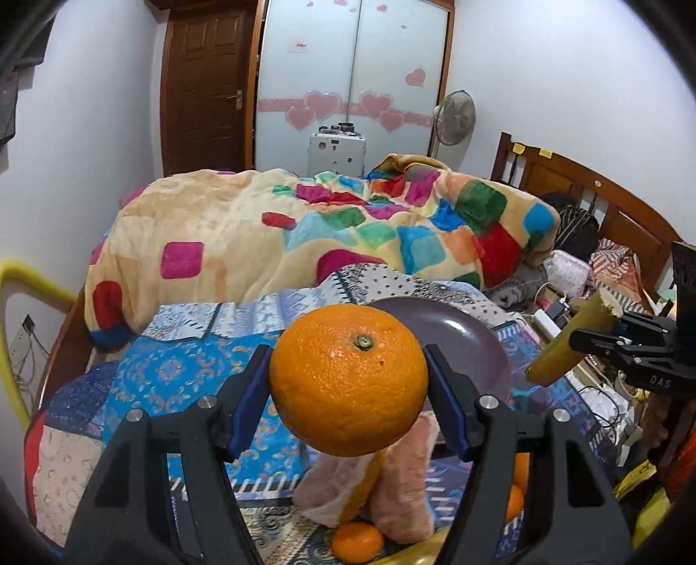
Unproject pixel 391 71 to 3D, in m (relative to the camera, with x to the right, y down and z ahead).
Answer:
(0.330, -1.608, 1.582)

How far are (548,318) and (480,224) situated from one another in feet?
1.095

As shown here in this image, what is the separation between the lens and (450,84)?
1.666 meters

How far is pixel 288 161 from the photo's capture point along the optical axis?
1833 millimetres

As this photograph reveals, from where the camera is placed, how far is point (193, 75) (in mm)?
1551

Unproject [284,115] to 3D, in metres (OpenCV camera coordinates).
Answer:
(-0.464, -1.192, 1.628)

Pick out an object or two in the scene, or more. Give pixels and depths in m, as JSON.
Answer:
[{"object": "patterned cloth", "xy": [183, 361], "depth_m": 0.238}, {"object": "purple plate", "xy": [470, 330], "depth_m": 0.298}]

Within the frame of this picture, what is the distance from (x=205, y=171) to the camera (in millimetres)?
797

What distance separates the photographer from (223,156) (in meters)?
2.117

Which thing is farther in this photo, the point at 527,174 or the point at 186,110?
the point at 186,110

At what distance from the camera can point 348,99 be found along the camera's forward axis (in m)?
1.662

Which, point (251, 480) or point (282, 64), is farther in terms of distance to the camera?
point (282, 64)

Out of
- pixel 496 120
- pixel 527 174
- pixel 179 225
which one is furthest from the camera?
pixel 496 120

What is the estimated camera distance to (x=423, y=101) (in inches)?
70.08

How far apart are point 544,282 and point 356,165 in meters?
1.308

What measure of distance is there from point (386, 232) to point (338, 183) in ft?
1.599

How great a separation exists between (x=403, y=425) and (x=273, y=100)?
204.7cm

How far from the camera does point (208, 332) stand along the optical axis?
343 mm
